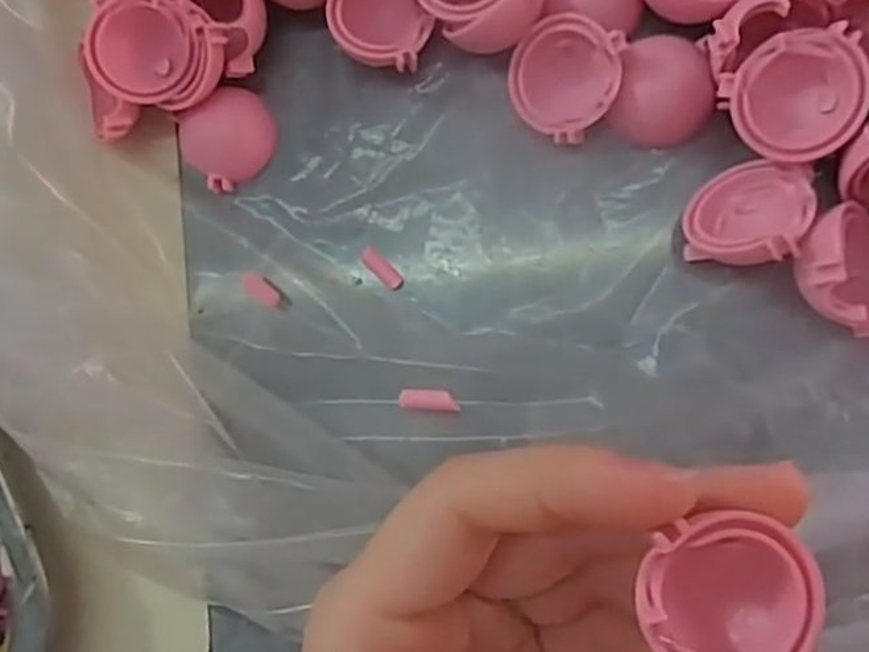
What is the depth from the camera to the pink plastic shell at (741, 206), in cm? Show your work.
Edges: (683, 212), (816, 212)
Physical size parallel to the image plane ~ 3.3 cm
Size in the image = 816 - 683 = 133 px
Focal length ~ 770 px
Depth = focal length * physical size / size in the image = 770 * 3.3 / 133 = 19.1 cm
